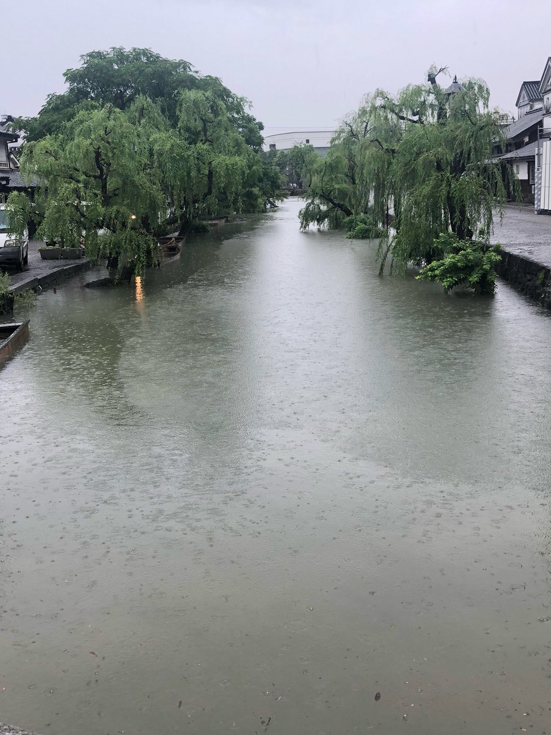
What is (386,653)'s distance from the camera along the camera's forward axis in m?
3.64

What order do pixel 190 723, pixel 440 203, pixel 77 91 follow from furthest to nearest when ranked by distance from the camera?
pixel 77 91 → pixel 440 203 → pixel 190 723

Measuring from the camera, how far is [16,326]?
11040 millimetres

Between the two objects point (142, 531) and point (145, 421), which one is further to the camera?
point (145, 421)

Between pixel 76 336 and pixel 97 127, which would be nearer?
pixel 76 336

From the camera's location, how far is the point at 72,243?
17237 millimetres

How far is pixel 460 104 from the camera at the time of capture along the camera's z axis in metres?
16.8

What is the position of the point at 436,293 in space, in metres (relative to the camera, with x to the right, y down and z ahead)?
(2.86, -1.32, 14.67)

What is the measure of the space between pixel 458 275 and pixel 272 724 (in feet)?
39.4

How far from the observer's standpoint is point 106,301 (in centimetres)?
1483

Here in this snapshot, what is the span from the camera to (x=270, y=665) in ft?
11.8

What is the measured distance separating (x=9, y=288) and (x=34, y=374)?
5528mm

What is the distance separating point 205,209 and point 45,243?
14.1 m

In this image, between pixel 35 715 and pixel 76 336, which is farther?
pixel 76 336

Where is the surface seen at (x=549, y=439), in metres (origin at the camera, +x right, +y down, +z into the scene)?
(2.12, 0.55, 6.46)

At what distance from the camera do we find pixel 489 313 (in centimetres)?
1241

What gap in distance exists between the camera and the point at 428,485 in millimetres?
5536

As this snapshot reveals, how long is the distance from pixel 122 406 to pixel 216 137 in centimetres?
2665

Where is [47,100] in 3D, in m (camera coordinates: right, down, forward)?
(-10.86, -12.70, 38.38)

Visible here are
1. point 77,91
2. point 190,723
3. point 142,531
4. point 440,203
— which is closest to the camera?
point 190,723

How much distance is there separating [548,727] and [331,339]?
307 inches

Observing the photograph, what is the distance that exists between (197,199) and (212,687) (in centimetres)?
2888

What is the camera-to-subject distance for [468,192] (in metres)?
15.5
